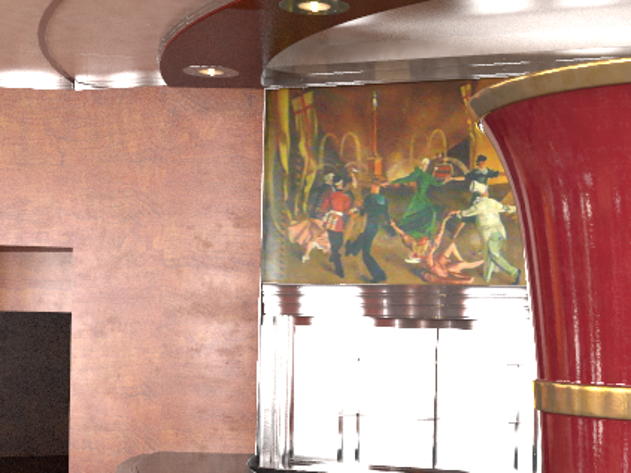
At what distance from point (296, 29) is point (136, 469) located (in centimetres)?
274

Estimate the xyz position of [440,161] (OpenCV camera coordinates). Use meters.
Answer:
(0.82, -0.48, 8.70)

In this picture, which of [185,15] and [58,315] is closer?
[185,15]

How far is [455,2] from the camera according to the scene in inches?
307

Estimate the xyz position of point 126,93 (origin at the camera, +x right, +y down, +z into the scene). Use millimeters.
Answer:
(-1307, -978, 9422)

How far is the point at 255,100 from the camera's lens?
30.3 ft

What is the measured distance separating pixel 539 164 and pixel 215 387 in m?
8.33

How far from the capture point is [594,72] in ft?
2.64

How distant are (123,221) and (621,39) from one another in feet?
11.8

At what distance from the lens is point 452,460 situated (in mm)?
8709

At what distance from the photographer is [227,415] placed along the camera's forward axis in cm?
907

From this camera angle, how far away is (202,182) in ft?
30.2

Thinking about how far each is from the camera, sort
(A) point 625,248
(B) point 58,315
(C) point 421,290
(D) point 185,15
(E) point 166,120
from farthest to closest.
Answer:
1. (B) point 58,315
2. (E) point 166,120
3. (C) point 421,290
4. (D) point 185,15
5. (A) point 625,248

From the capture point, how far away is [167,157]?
9.24 metres

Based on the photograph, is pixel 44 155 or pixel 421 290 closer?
pixel 421 290

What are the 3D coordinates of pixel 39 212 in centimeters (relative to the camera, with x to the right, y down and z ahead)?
(-194, -16, 953)

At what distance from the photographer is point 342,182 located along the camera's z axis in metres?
8.99

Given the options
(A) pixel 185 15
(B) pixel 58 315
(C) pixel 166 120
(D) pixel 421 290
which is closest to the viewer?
(A) pixel 185 15

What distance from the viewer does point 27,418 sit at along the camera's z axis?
792 inches

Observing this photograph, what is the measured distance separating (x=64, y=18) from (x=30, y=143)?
6.73 ft

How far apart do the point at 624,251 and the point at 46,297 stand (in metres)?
9.58

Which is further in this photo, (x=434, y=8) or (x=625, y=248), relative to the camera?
(x=434, y=8)

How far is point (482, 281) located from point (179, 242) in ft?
7.00
